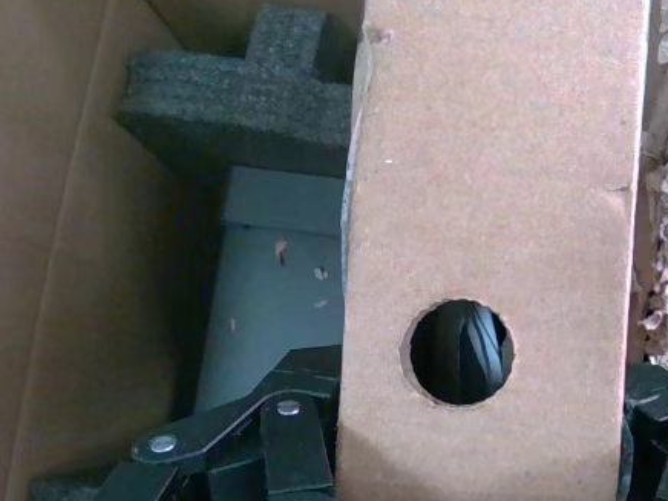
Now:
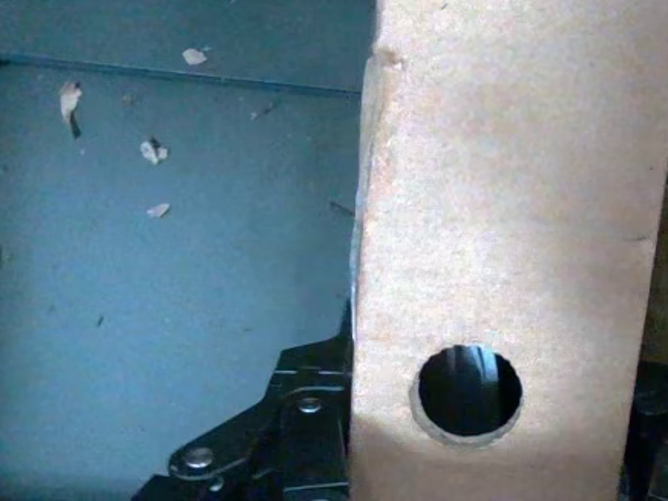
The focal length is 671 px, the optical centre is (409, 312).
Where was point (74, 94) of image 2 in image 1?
[283, 243]
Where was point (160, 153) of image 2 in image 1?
[321, 273]
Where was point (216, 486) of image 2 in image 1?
on the gripper
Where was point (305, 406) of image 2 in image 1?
on the gripper
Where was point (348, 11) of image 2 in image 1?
hidden
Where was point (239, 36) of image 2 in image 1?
hidden
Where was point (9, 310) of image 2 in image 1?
[235, 349]
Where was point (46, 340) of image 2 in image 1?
[252, 367]
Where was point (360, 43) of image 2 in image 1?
hidden
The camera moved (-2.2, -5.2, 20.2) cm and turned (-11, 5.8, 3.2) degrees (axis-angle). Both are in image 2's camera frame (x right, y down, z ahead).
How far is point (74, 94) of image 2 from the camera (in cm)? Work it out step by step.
In image 1: (283, 243)
Lens distortion: small
With the camera's turn undone = (283, 243) rotated by (11, -5.8, -3.2) degrees = (197, 115)
Shift in x = 197 - 74 = 123 px
Pixels from centre = 197 - 409 = -212 px
Depth = (focal length × move right - pixels from centre × move ahead) / shift = (671 × (-2.2) - (-212) × 20.2) / 123 = (-1476.2 - (-4282.4)) / 123 = 2806.2 / 123 = 22.8 cm
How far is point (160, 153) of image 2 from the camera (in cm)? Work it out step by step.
In image 1: (321, 273)
Lens distortion: small
With the camera's turn undone = (321, 273) rotated by (11, -5.8, -3.2) degrees = (241, 146)
Shift in x = 241 - 160 = 81 px
Pixels from centre = 241 - 409 = -168 px
Depth = (focal length × move right - pixels from centre × move ahead) / shift = (671 × (-2.2) - (-168) × 20.2) / 81 = (-1476.2 - (-3393.6)) / 81 = 1917.4 / 81 = 23.7 cm
